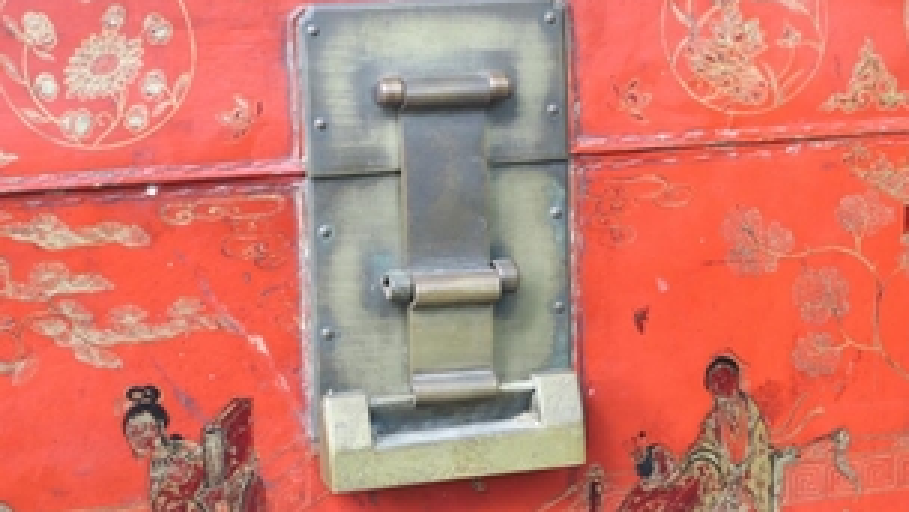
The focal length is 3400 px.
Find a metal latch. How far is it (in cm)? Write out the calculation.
Location: (441, 238)
Endpoints: (435, 4), (447, 477)
Apparent span = √((447 − 435)² + (477 − 4)²) = 473 px
True span ≈ 14.8 cm
Depth = focal length × true span / apparent span = 3400 × 14.8 / 473 = 106.4 cm
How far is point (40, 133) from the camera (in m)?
1.019
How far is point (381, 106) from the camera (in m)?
1.050
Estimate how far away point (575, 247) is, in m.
1.087
